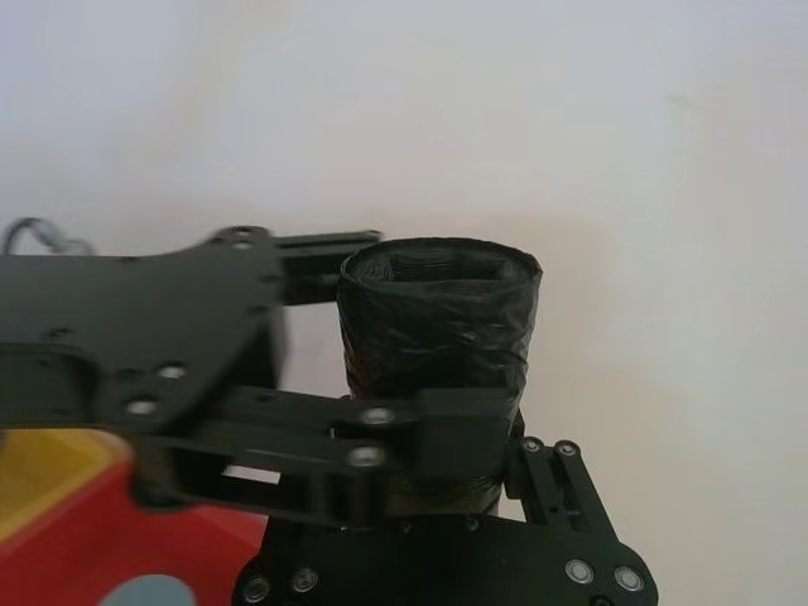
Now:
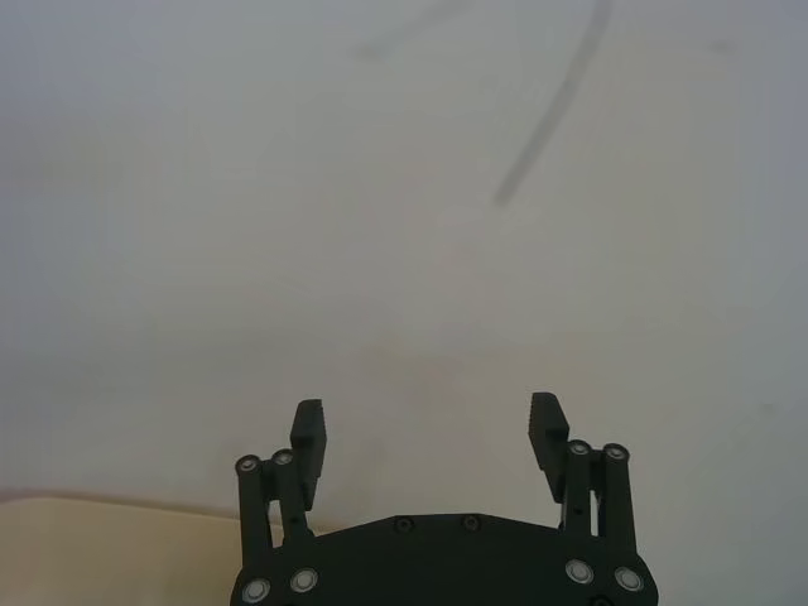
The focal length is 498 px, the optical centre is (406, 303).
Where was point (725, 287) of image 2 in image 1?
out of view
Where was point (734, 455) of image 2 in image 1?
out of view
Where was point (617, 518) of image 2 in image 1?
on the gripper
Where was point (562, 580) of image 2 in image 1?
on the gripper
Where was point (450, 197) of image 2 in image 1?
out of view
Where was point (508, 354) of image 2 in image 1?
out of view
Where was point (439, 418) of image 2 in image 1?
out of view
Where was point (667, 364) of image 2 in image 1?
out of view
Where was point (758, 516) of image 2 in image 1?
out of view
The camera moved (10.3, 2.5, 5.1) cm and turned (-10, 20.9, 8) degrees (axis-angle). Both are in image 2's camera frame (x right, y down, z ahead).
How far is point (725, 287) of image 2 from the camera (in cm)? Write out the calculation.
In image 1: out of view, so can't triangulate
Estimated depth ≈ 21.3 cm
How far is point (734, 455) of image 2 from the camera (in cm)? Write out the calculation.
In image 1: out of view, so can't triangulate
Estimated depth ≈ 26.6 cm
